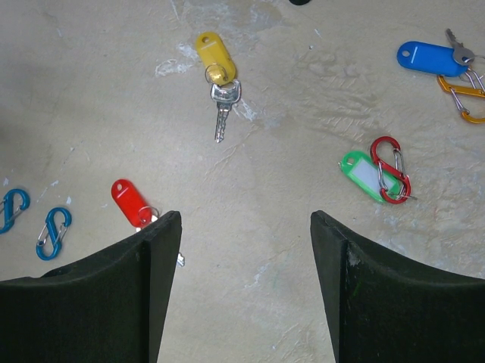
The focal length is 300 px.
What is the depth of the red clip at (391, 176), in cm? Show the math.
Physical span ~ 5.1 cm
Endpoints: (381, 137), (399, 203)
Apparent span = sqrt((399 - 381)**2 + (203 - 137)**2) = 68 px
Distance = focal length * physical span / apparent span = 300 * 5.1 / 68 = 22.5 cm
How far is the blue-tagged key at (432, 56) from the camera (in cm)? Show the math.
Physical span ~ 2.1 cm
Endpoints: (429, 72), (435, 45)
Apparent span = sqrt((435 - 429)**2 + (72 - 45)**2) = 28 px
Distance = focal length * physical span / apparent span = 300 * 2.1 / 28 = 22.5 cm
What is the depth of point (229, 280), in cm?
24.9
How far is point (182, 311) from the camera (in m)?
0.26
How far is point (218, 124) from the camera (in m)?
0.25
